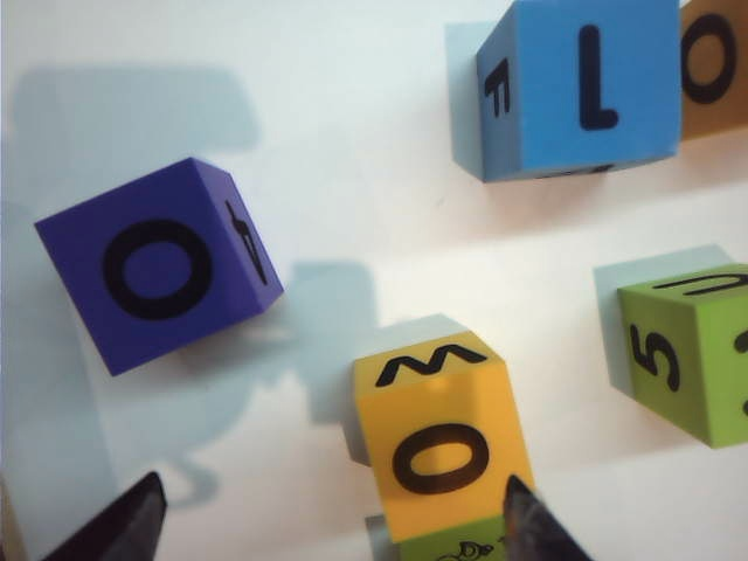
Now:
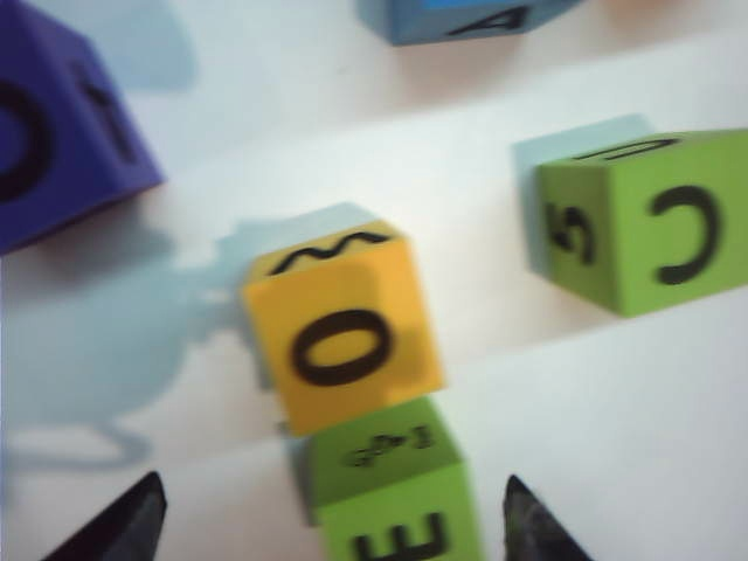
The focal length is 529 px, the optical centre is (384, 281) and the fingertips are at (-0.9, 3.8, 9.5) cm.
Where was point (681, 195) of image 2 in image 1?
out of view
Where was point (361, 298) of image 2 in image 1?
[460, 414]
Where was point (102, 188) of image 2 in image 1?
[246, 308]
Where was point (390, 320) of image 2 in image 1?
[486, 436]
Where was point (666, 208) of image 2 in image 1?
out of view
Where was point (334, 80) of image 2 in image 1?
[431, 210]
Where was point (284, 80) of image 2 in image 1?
[388, 209]
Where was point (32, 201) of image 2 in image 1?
[189, 318]
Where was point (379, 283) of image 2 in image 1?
[477, 401]
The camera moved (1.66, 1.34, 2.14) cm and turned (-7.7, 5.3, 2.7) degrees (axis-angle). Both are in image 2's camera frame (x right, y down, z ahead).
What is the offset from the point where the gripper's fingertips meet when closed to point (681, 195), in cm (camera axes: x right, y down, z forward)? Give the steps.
Same point in image 1: out of view, so can't triangulate
Depth: about 16.3 cm
Right of the camera = (x - centre x) * depth / focal length = (681 - 384) * 16.3 / 529 = 9.2 cm
Down from the camera = (y - centre y) * depth / focal length = (195 - 281) * 16.3 / 529 = -2.6 cm
From the fingertips = (right, down, depth) - fingertips = (9.2, -2.6, 16.3) - (-0.9, 3.8, 9.5) = (10.1, -6.4, 6.8) cm
Is that point where the fingertips would close? no
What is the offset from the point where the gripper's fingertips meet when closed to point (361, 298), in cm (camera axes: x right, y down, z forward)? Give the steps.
Same point in image 1: (460, 414)
Lens distortion: small
Corrected for the turn = (460, 414) rotated by (7.7, -5.3, -2.7) degrees = (414, 337)
Disparity in x = 414 - 361 = 53 px
Pixels from centre = 414 - 384 = 30 px
Depth = (focal length * move right - pixels from centre * move ahead) / disparity = (529 * 1.66 - 30 * 2.14) / 53 = (878.14 - 64.2) / 53 = 813.94 / 53 = 15.4 cm
Right of the camera = (x - centre x) * depth / focal length = (361 - 384) * 15.4 / 529 = -0.7 cm
Down from the camera = (y - centre y) * depth / focal length = (298 - 281) * 15.4 / 529 = 0.5 cm
From the fingertips = (right, down, depth) - fingertips = (-0.7, 0.5, 15.4) - (-0.9, 3.8, 9.5) = (0.2, -3.3, 5.9) cm
Is that point where the fingertips would close? no
